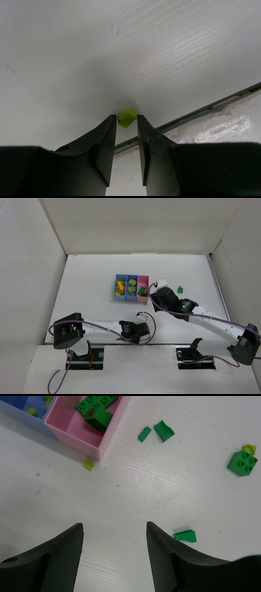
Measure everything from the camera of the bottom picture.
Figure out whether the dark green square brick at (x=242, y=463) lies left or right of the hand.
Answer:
right
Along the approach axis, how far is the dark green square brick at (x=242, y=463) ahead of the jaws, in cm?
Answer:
~15.4 centimetres
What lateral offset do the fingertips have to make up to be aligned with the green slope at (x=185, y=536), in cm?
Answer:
right 11.2 centimetres
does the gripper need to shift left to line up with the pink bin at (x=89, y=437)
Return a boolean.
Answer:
true
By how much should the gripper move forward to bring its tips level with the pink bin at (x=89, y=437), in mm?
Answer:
~181 millimetres
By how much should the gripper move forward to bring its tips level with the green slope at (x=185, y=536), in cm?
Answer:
~6.1 centimetres
